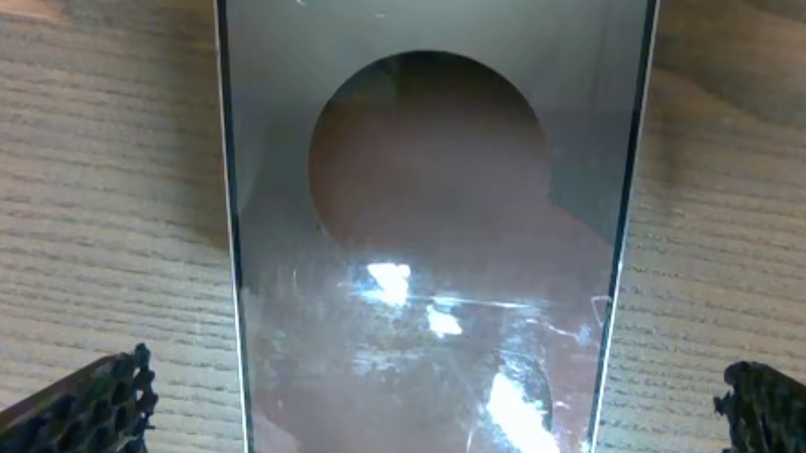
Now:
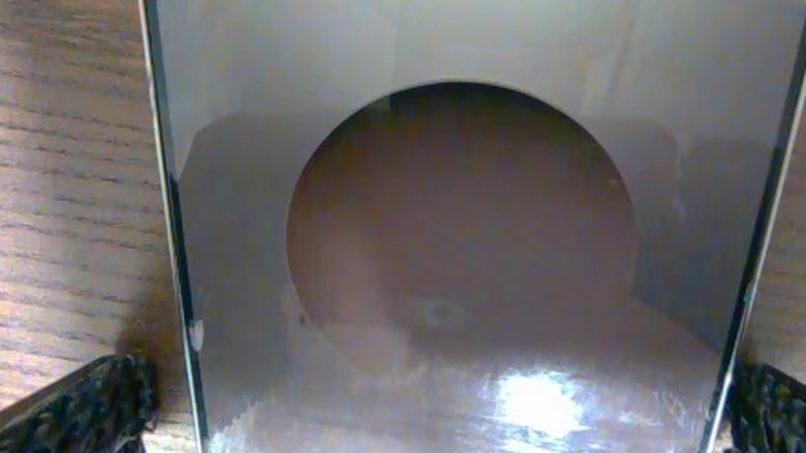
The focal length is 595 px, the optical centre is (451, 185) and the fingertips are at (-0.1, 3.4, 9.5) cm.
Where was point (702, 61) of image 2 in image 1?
[590, 41]
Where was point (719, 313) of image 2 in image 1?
[609, 214]
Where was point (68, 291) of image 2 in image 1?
[140, 217]
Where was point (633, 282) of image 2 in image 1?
[548, 191]
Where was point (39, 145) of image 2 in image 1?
[128, 105]
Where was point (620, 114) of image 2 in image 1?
[534, 74]
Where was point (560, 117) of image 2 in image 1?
[496, 76]
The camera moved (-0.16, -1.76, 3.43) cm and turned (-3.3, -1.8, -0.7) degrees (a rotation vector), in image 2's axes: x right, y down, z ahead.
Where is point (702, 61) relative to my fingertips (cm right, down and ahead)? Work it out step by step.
Match in image 1: (590, 41)
Lens distortion: small
With the camera's turn undone = (590, 41) rotated by (3.3, 1.8, 0.7) degrees = (614, 5)
Parallax in x = 614 - 702 = -88 px
Pixels from centre = 614 - 451 = 163 px
Depth = (focal length * move right - pixels from centre * move ahead) / parallax = (595 * (-0.16) - 163 * 3.43) / (-88) = (-95.2 - 559.09) / (-88) = -654.29 / (-88) = 7.4 cm
Right of the camera = (x - centre x) * depth / focal length = (702 - 451) * 7.4 / 595 = 3.1 cm
Down from the camera = (y - centre y) * depth / focal length = (61 - 185) * 7.4 / 595 = -1.5 cm
From the fingertips = (right, down, depth) - fingertips = (3.1, -1.5, 7.4) - (-0.1, 3.4, 9.5) = (3.2, -4.9, -2.1) cm
Between the fingers? no
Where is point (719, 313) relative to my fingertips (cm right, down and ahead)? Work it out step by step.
Match in image 1: (609, 214)
Lens distortion: small
With the camera's turn undone = (609, 214) rotated by (3.3, 1.8, 0.7) degrees = (629, 182)
Parallax in y = 182 - 313 = -131 px
Pixels from centre = 182 - 185 = -3 px
Depth = (focal length * move down - pixels from centre * move ahead) / parallax = (595 * (-1.76) - (-3) * 3.43) / (-131) = (-1047.2 - (-10.29)) / (-131) = -1036.91 / (-131) = 7.9 cm
Right of the camera = (x - centre x) * depth / focal length = (719 - 451) * 7.9 / 595 = 3.6 cm
Down from the camera = (y - centre y) * depth / focal length = (313 - 185) * 7.9 / 595 = 1.7 cm
From the fingertips = (right, down, depth) - fingertips = (3.6, 1.7, 7.9) - (-0.1, 3.4, 9.5) = (3.7, -1.7, -1.6) cm
Between the fingers? no
